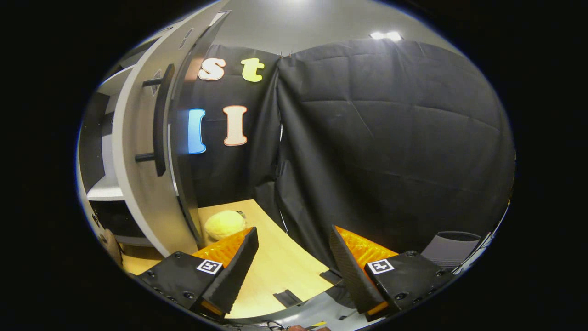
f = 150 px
The point at (253,89) to the point at (311,161), how far, in cm? Tell me briefly.
=> About 72.6 cm apart.
Quick one: depth of the point at (308,261), in cm? Tell me briefly.
=> Somewhere near 45.4 cm.
I need to know which of the point at (393,193) and the point at (333,184) is farther from the camera. Answer in a sentence.
=> That's the point at (333,184).
how far away is the point at (299,132) from the camera in this shot
Measure in cm. Answer in a sentence.
=> That's 90.1 cm.
What's nearer the camera in this picture, the point at (275,249) or the point at (253,89)? Answer in a sentence.
=> The point at (275,249) is closest.
